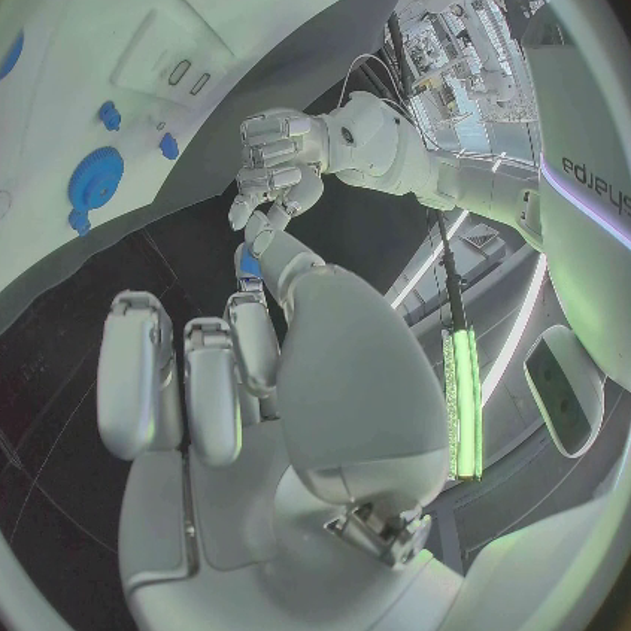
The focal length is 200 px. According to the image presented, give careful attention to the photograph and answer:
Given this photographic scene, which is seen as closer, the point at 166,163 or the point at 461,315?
the point at 166,163

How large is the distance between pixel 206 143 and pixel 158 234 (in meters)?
0.623

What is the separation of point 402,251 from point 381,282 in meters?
0.243

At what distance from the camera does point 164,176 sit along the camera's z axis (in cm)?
22.3

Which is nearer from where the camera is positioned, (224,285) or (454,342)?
(454,342)

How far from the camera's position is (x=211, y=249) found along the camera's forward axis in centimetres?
80.0

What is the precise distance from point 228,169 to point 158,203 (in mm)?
261

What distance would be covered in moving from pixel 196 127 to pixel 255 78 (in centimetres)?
10.4

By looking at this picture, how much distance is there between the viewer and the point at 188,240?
744 mm

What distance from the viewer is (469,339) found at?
21.68 inches

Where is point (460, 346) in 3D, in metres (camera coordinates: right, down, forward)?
(0.469, 0.086, 0.560)

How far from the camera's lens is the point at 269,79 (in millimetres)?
224

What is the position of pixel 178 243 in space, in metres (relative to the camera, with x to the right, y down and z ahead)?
(-0.601, -0.249, 0.727)

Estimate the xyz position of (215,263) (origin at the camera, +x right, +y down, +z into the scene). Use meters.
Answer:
(-0.456, -0.190, 0.831)

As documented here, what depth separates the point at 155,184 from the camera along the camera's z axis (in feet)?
0.708

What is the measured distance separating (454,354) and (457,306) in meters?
0.129

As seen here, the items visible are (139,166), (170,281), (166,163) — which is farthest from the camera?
(170,281)

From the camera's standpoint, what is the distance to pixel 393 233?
1.231m

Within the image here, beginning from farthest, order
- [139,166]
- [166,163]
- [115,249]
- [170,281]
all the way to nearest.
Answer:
[170,281] > [115,249] > [166,163] > [139,166]

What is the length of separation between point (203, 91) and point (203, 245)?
2.448 feet

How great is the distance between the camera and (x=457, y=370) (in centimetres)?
55.2

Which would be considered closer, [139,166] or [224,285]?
[139,166]

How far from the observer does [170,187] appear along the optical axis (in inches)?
10.50
